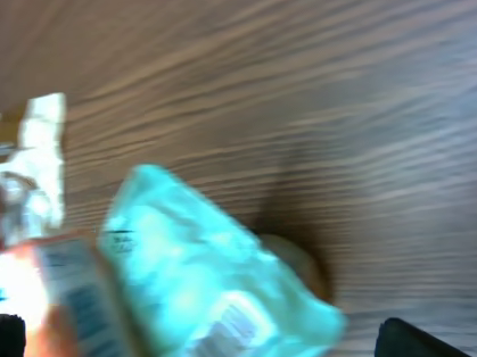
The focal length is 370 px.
How deep is the barcode at pixel [221, 348] relative to the fingertips, in the gripper's pointing direction?
0.6 centimeters
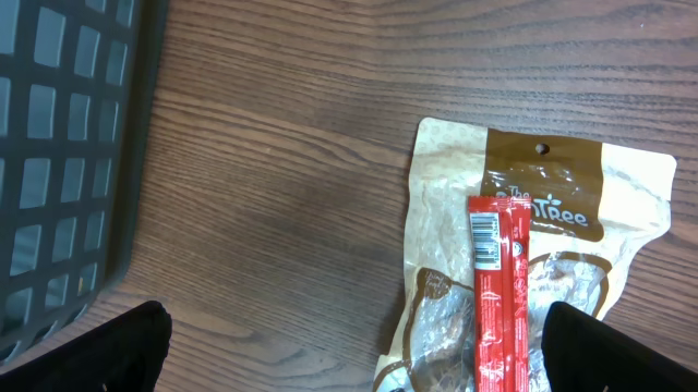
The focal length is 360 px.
How deep is the red stick pack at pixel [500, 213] relative to the fingertips, in the gripper's pointing direction?
10.8 centimeters
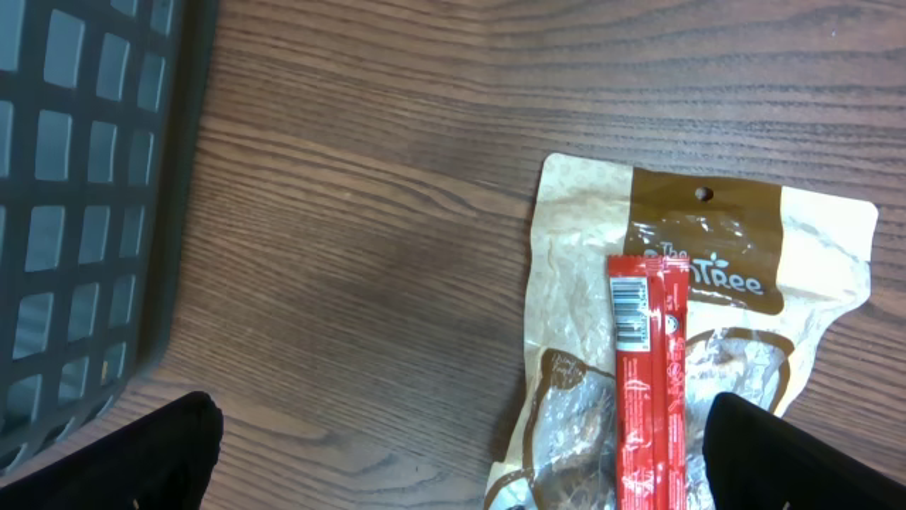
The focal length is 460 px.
How deep is the tan pouch relative to the fingertips, in the gripper's pointing direction?
12.2 centimeters
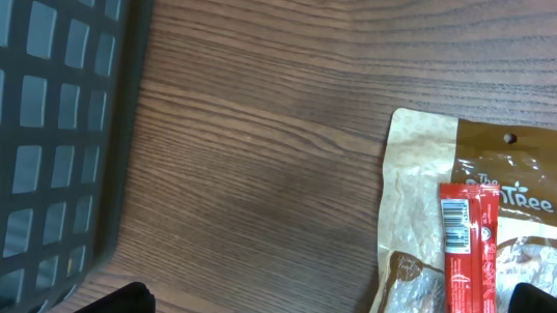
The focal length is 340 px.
How deep is the red stick pack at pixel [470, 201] relative to the fingertips, in the gripper's pointing direction?
10.7 centimeters
